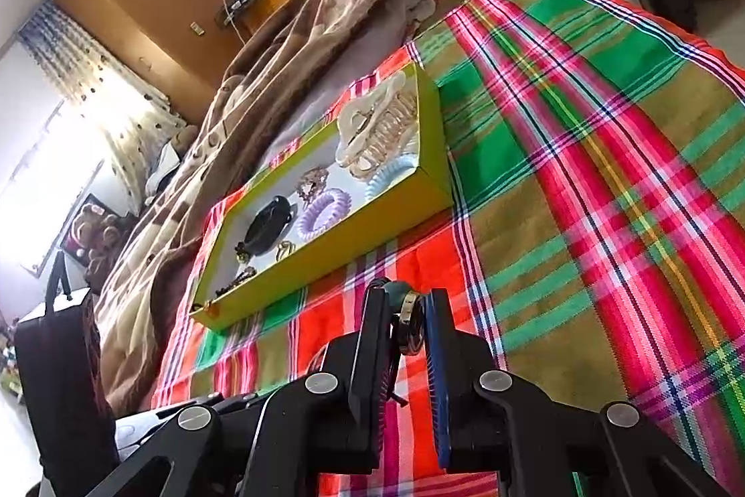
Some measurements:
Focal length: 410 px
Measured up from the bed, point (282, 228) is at 0.000 metres.
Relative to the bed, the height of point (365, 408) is 0.092 metres.
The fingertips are 0.058 metres off the bed.
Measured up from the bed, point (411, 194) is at 0.021 metres.
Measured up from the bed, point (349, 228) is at 0.025 metres.
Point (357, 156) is 0.027 metres above the bed.
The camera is 0.148 metres above the bed.
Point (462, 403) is 0.080 metres above the bed.
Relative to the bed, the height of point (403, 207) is 0.017 metres.
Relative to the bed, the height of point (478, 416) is 0.078 metres.
